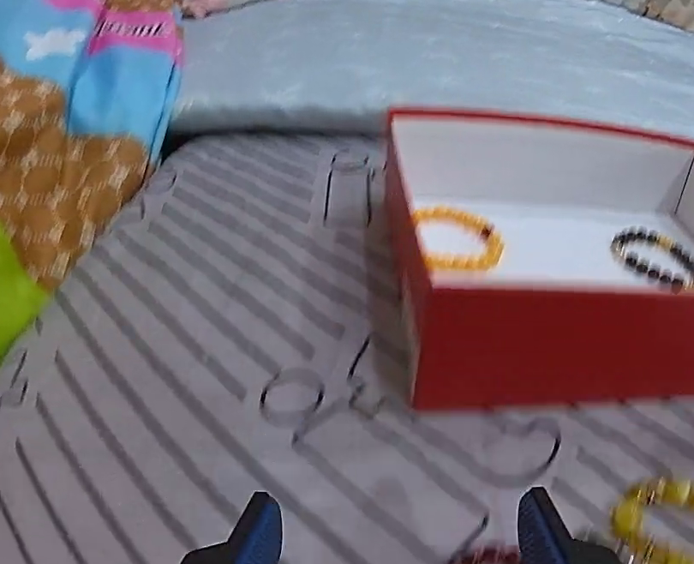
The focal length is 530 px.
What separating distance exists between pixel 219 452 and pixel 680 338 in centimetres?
18.7

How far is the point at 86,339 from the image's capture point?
240 mm

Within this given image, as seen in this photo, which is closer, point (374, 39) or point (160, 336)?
point (160, 336)

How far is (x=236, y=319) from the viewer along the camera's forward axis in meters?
0.250

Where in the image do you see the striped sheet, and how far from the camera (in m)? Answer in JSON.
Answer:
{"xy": [190, 405], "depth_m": 0.208}

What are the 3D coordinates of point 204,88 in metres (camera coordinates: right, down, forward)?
(-0.129, -0.176, 0.441)

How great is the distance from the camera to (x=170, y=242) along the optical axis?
30.5cm

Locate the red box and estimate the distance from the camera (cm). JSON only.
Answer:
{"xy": [619, 345], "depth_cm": 18.1}

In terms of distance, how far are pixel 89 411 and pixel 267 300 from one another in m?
0.102

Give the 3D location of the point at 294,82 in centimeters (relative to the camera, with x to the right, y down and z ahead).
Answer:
(-4.8, -17.6, 44.2)

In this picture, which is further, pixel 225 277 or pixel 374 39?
pixel 374 39

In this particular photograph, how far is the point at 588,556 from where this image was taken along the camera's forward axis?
0.256ft

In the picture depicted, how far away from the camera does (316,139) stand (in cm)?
42.3

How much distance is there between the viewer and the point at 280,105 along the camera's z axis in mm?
411

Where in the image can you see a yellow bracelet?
(457, 237)

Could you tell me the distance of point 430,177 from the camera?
334 millimetres

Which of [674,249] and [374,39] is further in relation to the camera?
[374,39]

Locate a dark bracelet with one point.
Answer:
(657, 259)

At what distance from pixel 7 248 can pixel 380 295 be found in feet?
0.811

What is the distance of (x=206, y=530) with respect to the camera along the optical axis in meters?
0.164

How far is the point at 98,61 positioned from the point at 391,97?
0.937 feet
